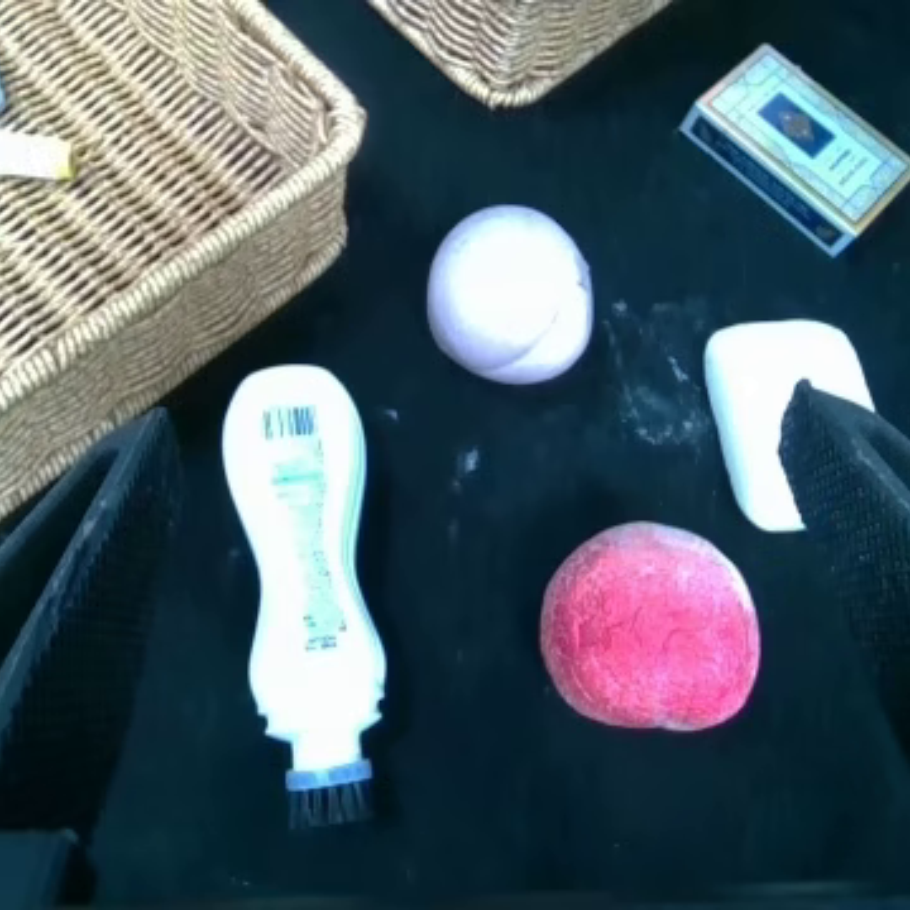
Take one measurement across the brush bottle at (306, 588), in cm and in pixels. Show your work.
Physical span ≈ 13.7 cm
Edges: (286, 365), (325, 788)
Span in the image = √((325 - 286)² + (788 - 365)²) = 425 px
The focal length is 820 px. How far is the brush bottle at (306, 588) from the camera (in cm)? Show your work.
Distance = focal length · physical span / span in the image = 820 · 13.7 / 425 = 26.4 cm
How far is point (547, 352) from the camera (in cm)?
30.3
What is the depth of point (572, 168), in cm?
37.8
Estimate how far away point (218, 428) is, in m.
0.308
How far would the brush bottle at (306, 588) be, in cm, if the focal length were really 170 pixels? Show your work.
Distance = focal length · physical span / span in the image = 170 · 13.7 / 425 = 5.5 cm
